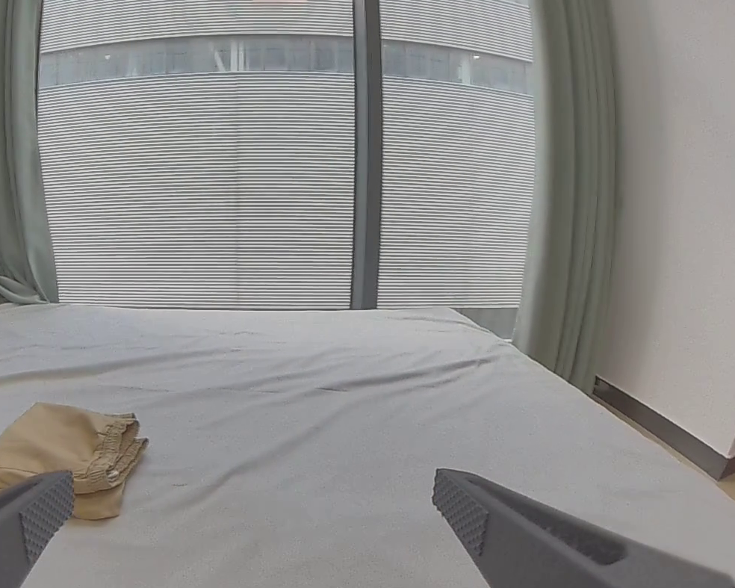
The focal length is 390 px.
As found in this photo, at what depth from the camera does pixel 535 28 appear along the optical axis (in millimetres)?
1435

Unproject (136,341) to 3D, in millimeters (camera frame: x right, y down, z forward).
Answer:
(-650, 144, 969)

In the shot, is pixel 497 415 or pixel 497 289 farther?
pixel 497 289

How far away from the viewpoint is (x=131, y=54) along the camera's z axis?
1.199 metres

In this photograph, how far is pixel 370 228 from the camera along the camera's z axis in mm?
1511

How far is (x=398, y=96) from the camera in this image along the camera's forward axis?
1.457m

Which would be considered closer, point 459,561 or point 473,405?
point 459,561

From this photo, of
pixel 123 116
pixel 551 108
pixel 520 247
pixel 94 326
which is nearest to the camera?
pixel 94 326

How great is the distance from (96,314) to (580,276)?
191.7 cm

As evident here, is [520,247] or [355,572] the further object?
[520,247]

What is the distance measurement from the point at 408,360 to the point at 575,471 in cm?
51.7

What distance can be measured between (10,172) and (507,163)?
201.1cm

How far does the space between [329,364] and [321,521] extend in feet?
1.753

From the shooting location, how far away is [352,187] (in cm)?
158.5

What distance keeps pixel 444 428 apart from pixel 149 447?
0.532 metres

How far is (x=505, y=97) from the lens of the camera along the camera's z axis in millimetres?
1561

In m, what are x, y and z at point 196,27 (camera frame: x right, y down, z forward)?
(-0.625, -1.090, 1.260)

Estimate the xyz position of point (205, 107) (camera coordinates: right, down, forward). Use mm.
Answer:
(-609, -745, 1343)

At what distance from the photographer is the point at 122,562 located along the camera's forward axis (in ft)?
1.098

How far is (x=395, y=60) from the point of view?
142.4cm

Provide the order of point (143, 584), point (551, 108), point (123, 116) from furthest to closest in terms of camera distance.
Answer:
point (551, 108) → point (123, 116) → point (143, 584)

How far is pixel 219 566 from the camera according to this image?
0.369 m

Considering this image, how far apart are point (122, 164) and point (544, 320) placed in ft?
6.073
